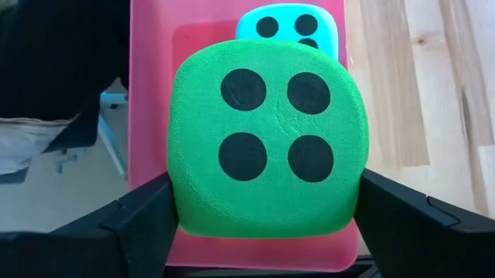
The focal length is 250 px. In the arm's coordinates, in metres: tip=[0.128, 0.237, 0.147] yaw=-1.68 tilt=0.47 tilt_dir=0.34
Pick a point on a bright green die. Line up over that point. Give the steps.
Bright green die: at (266, 139)
Going straight down, the gripper lands at: (270, 179)
Offset right in the picture ~ 0.001 m
Offset up in the picture ~ 0.016 m
Picture right, in the arm's axes = (cos(yaw), sin(yaw)) = (cos(-1.68), sin(-1.68)) = (-0.109, -0.994)
Picture up, in the arm's axes = (-sin(yaw), cos(yaw)) = (0.994, -0.109)
Move = offset right * picture right + offset up * picture up = 0.001 * (-0.109, -0.994) + 0.016 * (0.994, -0.109) = (0.016, -0.003) m
Goal = tip + move = (0.128, 0.237) + (0.016, -0.003) = (0.144, 0.234) m
Distance to move = sqrt(0.016**2 + (-0.003)**2) = 0.016 m
Lined up already (within 0.02 m)? 0.016 < 0.02, so yes
